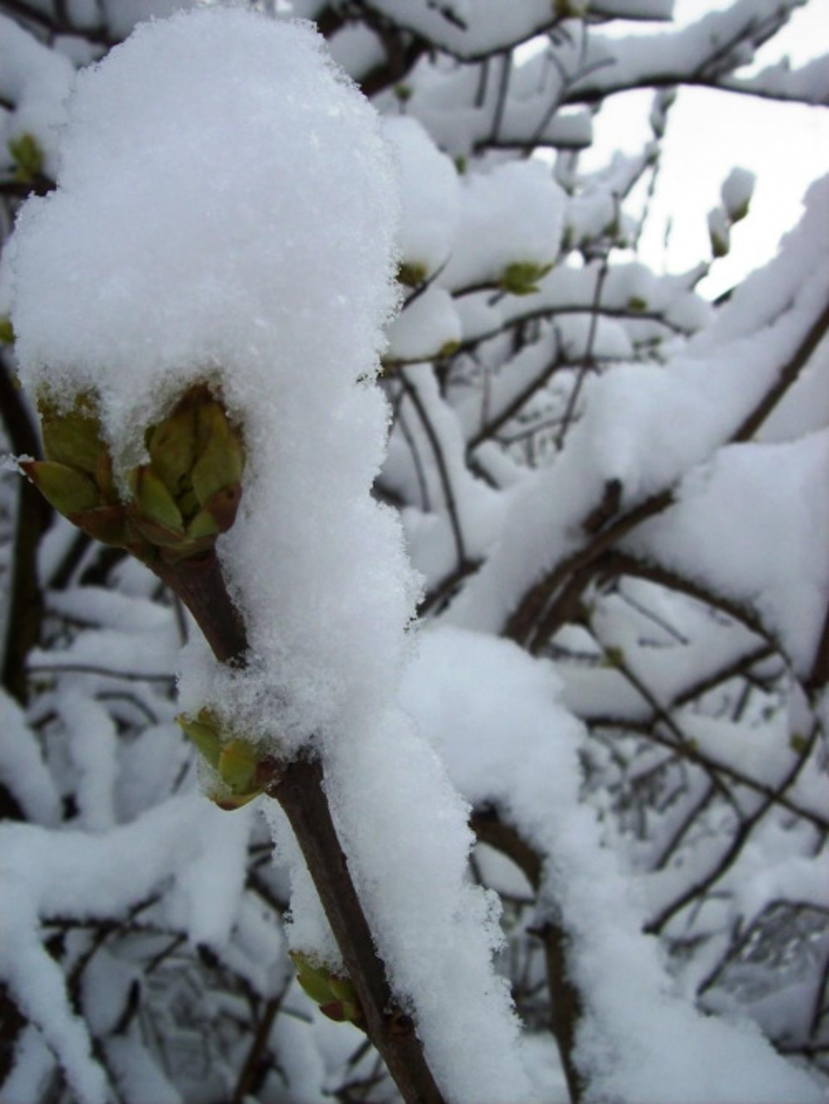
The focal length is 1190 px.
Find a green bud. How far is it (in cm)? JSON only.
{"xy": [216, 453], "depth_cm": 9.6}
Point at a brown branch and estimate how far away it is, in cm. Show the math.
Position in the image: (317, 846)
Edge pixels: (188, 562), (426, 1099)
Apparent size = √((426 − 188)² + (1099 − 562)²) = 587 px
Physical size ≈ 6.1 cm
Depth = focal length × physical size ÷ apparent size = 1190 × 6.1 ÷ 587 = 12.4 cm
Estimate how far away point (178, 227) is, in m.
0.106
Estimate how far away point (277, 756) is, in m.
0.117
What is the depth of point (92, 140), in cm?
11.5
